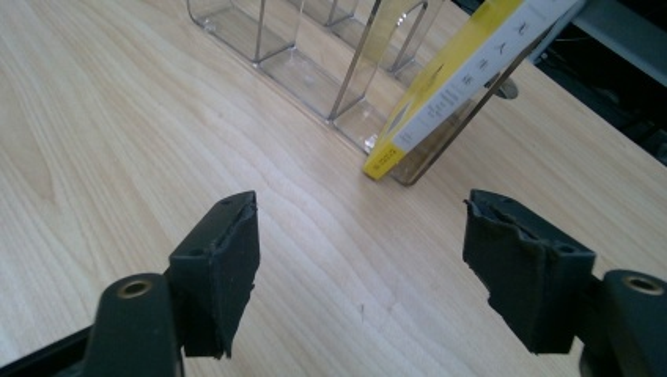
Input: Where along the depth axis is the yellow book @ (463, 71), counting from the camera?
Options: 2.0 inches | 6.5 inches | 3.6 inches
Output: 6.5 inches
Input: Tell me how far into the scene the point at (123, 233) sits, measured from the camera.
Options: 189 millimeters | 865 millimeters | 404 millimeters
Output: 189 millimeters
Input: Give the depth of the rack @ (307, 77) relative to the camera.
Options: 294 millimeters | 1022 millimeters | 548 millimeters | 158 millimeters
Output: 294 millimeters
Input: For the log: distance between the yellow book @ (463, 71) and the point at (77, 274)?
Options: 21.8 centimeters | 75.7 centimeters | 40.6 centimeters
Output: 21.8 centimeters
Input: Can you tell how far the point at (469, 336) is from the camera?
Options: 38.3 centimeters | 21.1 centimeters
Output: 21.1 centimeters
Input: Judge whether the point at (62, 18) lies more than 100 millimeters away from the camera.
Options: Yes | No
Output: Yes
